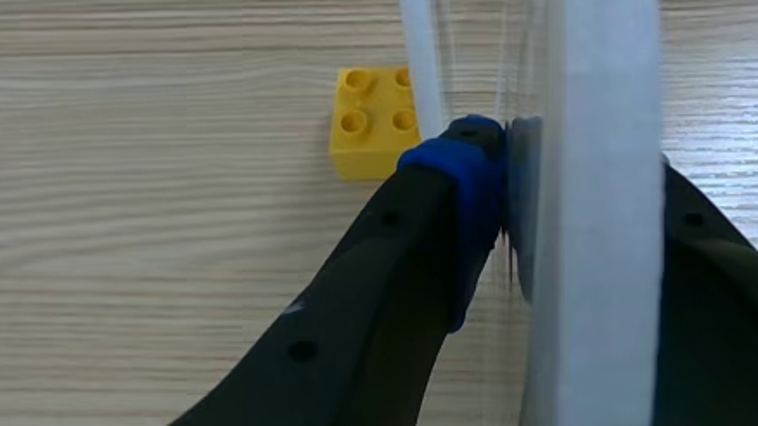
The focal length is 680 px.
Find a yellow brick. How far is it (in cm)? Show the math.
Pixel: (369, 122)
Edges: (372, 67), (375, 180)
Span in pixels = sqrt((375 - 372)^2 + (180 - 67)^2) = 113 px
True span ≈ 3.7 cm
Distance = focal length * true span / span in pixels = 680 * 3.7 / 113 = 22.3 cm
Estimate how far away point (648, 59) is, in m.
0.075
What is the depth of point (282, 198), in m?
0.224
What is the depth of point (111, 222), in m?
0.219
